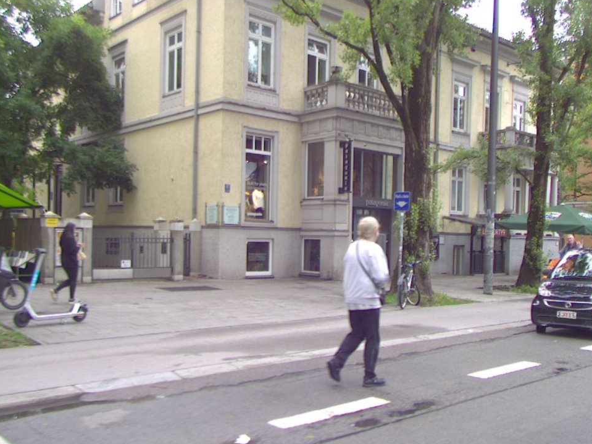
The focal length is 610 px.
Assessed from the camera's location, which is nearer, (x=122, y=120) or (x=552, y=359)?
(x=552, y=359)

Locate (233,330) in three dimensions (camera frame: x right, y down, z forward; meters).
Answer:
(-1.01, 1.67, 9.72)

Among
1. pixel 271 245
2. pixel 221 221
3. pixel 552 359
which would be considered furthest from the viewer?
pixel 271 245

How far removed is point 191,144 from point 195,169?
98cm

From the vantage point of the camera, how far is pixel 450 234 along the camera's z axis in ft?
92.1

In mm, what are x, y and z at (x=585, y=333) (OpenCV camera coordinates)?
(5052, 1886, 11032)

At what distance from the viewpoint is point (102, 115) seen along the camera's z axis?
24097mm

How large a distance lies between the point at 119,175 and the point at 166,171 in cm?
240

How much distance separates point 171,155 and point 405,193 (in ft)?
33.9

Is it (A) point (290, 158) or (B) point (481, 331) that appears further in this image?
(A) point (290, 158)

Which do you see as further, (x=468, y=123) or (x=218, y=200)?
(x=468, y=123)

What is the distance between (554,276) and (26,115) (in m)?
18.3

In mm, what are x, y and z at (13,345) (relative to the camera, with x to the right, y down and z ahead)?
(-3796, 1591, 7960)

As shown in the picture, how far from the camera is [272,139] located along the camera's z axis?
21064mm

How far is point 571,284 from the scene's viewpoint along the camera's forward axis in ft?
35.6

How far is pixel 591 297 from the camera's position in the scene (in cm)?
1060

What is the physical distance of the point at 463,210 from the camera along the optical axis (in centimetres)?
2905

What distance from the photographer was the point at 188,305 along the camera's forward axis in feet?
40.8

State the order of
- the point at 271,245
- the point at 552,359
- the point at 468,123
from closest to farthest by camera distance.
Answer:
the point at 552,359 < the point at 271,245 < the point at 468,123

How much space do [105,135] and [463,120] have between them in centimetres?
1640

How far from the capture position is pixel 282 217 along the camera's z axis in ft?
69.5

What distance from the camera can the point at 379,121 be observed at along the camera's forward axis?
21992mm

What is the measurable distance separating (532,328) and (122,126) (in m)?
17.9
